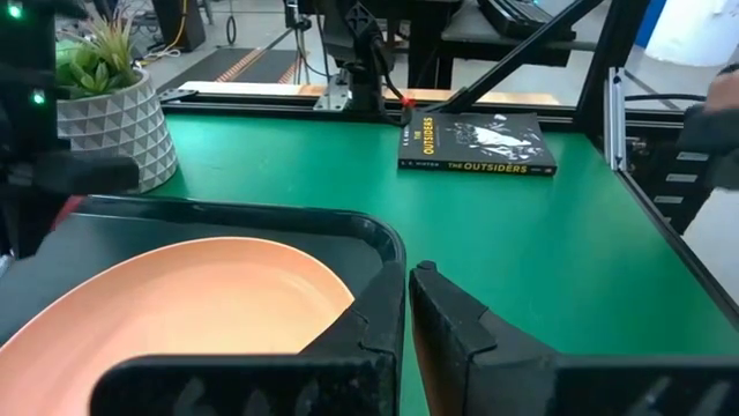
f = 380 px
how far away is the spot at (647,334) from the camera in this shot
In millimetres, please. 322 millimetres
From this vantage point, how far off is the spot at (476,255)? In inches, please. 15.8 inches
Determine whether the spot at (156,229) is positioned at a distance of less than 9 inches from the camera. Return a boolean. False
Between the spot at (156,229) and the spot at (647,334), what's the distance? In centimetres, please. 51.0 centimetres
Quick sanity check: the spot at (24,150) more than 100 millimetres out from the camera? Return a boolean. True
